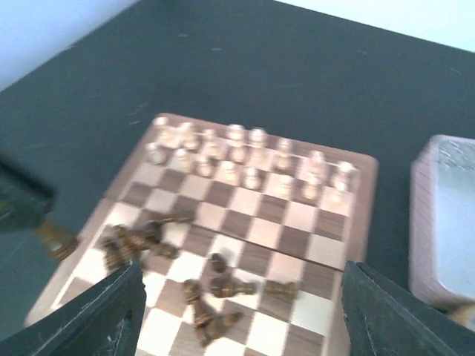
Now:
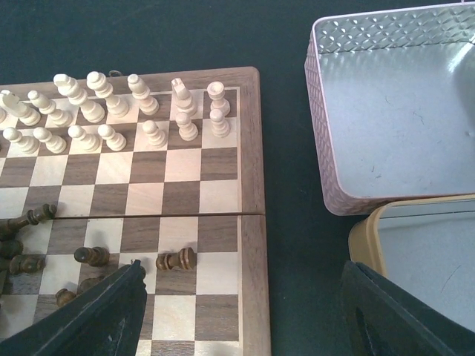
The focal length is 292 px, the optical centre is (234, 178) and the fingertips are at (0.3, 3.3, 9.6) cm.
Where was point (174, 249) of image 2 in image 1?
[281, 280]
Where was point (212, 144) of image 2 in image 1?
[327, 208]
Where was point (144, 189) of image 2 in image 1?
[264, 225]
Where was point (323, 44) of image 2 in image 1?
[439, 157]
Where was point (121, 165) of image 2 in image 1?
[251, 200]
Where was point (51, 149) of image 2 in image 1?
[204, 172]
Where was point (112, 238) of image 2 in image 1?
[232, 254]
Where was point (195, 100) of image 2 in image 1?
[321, 169]
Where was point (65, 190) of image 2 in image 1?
[205, 206]
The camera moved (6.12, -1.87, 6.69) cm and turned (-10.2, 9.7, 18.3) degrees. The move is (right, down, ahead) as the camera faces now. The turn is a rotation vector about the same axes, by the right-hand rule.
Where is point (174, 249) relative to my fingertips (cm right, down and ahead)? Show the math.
Match in image 1: (281, 280)
Lens distortion: small
Without the rotation = (281, 280) rotated by (10.2, -9.7, -18.3) degrees = (251, 213)
Parallax in x = 251 - 174 = 77 px
Pixels from centre = 251 - 234 = 17 px
Depth = (focal length * move right - pixels from centre * move ahead) / parallax = (292 * 6.12 - 17 * 6.69) / 77 = (1787.04 - 113.73) / 77 = 1673.31 / 77 = 21.7 cm
Right of the camera = (x - centre x) * depth / focal length = (174 - 234) * 21.7 / 292 = -4.5 cm
Down from the camera = (y - centre y) * depth / focal length = (249 - 178) * 21.7 / 292 = 5.3 cm
Offset = (right, down, depth) - fingertips = (-4.5, 5.3, 21.7) - (0.3, 3.3, 9.6) = (-4.8, 2.0, 12.1) cm
Is that point where the fingertips would close? no
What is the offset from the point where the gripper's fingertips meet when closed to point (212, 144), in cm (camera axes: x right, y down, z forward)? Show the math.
Match in image 1: (327, 208)
Lens distortion: small
Without the rotation = (327, 208) rotated by (10.2, -9.7, -18.3) degrees = (272, 134)
Parallax in x = 272 - 212 = 60 px
Pixels from centre = 272 - 234 = 38 px
Depth = (focal length * move right - pixels from centre * move ahead) / parallax = (292 * 6.12 - 38 * 6.69) / 60 = (1787.04 - 254.22) / 60 = 1532.82 / 60 = 25.5 cm
Right of the camera = (x - centre x) * depth / focal length = (212 - 234) * 25.5 / 292 = -1.9 cm
Down from the camera = (y - centre y) * depth / focal length = (144 - 178) * 25.5 / 292 = -3.0 cm
Offset = (right, down, depth) - fingertips = (-1.9, -3.0, 25.5) - (0.3, 3.3, 9.6) = (-2.2, -6.3, 15.9) cm
Is that point where the fingertips would close? no
